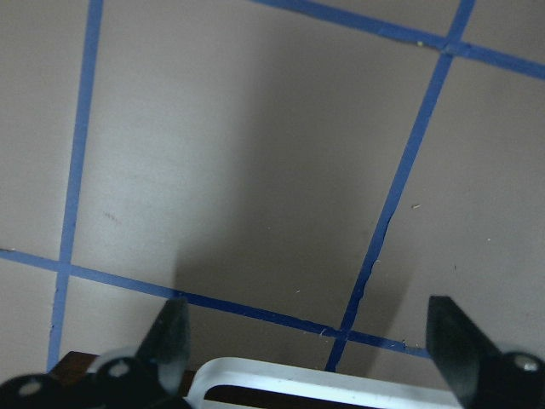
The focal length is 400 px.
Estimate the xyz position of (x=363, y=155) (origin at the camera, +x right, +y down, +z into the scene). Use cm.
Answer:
(6.3, -3.6, 29.8)

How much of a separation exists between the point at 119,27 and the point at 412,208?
0.251 meters

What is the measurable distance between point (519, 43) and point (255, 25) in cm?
18.3

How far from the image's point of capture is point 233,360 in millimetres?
192

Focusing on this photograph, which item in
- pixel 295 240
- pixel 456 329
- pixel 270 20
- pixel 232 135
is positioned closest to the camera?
pixel 456 329

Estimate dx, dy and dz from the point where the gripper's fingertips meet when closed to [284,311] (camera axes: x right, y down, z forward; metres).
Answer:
(-0.007, 0.052, 0.176)

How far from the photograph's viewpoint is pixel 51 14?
27.6cm

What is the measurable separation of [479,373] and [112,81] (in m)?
0.285

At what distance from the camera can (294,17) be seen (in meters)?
0.273

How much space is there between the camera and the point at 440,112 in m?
0.288

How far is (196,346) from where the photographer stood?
1.137ft

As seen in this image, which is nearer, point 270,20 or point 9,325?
point 270,20

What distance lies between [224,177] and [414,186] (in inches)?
5.71

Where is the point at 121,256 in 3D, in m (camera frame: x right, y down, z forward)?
(-0.129, 0.043, 0.325)

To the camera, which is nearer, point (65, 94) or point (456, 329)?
point (456, 329)

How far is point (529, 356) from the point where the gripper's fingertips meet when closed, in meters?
0.079

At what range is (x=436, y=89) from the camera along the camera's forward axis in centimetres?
28.4

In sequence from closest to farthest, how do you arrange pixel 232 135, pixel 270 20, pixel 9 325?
pixel 270 20
pixel 232 135
pixel 9 325

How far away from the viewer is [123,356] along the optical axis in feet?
0.341

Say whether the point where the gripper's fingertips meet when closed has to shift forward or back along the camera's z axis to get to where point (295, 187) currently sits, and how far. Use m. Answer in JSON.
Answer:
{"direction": "forward", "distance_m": 0.146}

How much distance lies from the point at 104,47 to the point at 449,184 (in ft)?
0.890

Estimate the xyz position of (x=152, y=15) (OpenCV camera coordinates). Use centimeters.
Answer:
(-8.8, -13.0, 27.5)

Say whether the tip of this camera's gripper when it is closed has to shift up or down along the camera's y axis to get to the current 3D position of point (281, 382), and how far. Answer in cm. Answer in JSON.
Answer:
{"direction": "down", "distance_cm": 4.5}

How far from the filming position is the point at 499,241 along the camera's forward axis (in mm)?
314

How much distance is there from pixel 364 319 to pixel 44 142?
0.953ft

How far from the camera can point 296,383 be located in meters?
0.185

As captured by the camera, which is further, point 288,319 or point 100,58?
point 288,319
